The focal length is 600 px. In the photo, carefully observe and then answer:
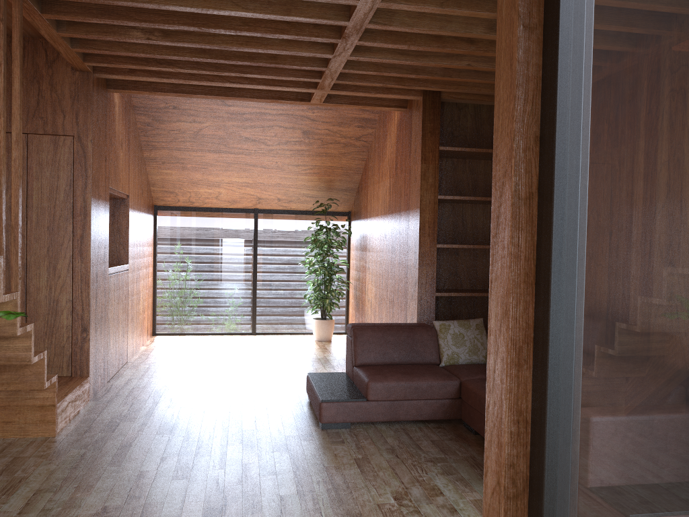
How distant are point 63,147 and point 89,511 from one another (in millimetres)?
2598

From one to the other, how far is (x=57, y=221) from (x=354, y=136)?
3173mm

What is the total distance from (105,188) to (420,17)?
9.05 feet

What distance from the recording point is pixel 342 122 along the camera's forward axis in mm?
6105

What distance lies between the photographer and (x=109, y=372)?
482 cm

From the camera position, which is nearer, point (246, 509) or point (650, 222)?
point (650, 222)

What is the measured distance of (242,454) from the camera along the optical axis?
3.21 metres

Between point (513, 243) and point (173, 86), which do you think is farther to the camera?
point (173, 86)

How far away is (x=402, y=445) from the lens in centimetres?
342

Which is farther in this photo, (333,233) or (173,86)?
(333,233)

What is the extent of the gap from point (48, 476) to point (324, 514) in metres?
1.39

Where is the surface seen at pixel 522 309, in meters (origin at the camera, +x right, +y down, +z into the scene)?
(0.34, 0.10, 1.20)

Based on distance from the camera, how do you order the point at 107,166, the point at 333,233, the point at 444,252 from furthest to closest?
the point at 333,233 → the point at 444,252 → the point at 107,166

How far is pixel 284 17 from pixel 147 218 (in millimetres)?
4152

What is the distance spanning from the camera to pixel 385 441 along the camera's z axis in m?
3.47

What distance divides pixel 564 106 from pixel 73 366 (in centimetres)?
398

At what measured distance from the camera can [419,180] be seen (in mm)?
4624

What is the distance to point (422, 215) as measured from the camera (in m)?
4.61

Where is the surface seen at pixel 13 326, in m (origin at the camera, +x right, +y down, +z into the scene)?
(-1.61, 0.31, 2.82)

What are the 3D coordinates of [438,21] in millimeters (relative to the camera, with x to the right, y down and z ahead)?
(447, -1277, 3175)

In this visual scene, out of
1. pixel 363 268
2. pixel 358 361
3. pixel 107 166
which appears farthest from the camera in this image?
pixel 363 268

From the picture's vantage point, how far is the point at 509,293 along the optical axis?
119 centimetres

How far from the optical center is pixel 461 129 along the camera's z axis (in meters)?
5.08
